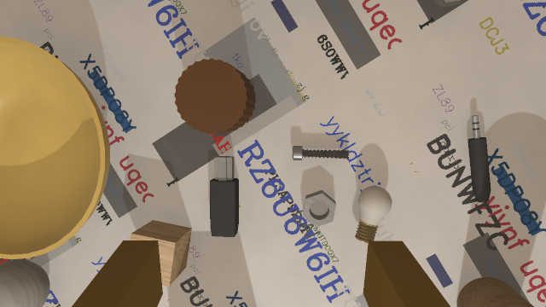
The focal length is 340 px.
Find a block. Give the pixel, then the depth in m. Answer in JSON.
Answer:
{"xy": [169, 246], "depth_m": 0.208}

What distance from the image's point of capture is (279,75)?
0.717ft

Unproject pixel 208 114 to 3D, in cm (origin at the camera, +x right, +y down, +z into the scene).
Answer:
(-3.7, -2.2, 19.6)

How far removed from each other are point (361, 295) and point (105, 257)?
18.2 centimetres

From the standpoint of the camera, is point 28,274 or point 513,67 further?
point 28,274

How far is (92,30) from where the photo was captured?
230 mm

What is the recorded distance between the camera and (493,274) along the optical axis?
215mm

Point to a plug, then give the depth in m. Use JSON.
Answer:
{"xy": [224, 198], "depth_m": 0.218}

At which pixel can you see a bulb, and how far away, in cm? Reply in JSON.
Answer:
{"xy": [372, 211], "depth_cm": 20.1}

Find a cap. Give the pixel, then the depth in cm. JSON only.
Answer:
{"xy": [214, 96], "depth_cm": 19.4}

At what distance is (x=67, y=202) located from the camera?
236mm

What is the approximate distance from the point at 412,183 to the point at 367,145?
0.04m

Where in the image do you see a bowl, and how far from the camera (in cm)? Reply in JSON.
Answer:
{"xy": [46, 151], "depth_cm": 23.8}

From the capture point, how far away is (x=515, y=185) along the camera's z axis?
0.21 meters

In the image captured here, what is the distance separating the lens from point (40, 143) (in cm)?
23.8

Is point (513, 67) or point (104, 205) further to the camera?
point (104, 205)

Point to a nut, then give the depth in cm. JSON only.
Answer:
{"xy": [316, 217], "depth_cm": 21.8}

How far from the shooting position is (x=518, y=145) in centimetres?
20.6

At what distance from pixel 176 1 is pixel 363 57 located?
0.13 m

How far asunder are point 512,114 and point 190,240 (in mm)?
220

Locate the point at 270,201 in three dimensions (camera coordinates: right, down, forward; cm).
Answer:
(-0.1, 3.2, 22.7)

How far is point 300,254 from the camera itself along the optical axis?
0.23m

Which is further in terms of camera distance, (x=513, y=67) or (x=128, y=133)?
(x=128, y=133)
